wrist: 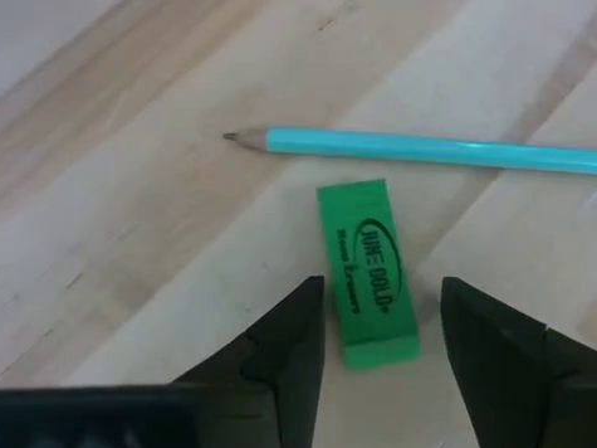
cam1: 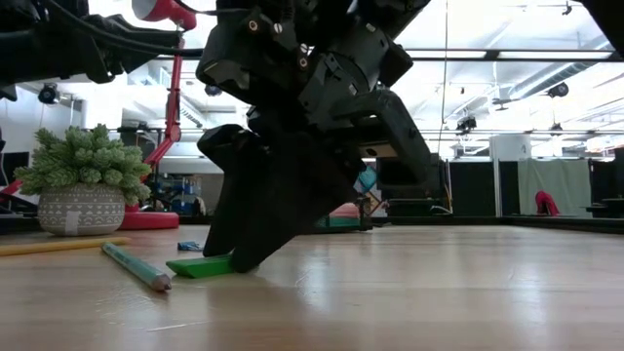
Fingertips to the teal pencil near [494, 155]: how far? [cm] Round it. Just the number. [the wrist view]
5
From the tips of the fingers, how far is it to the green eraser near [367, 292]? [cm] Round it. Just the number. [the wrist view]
1
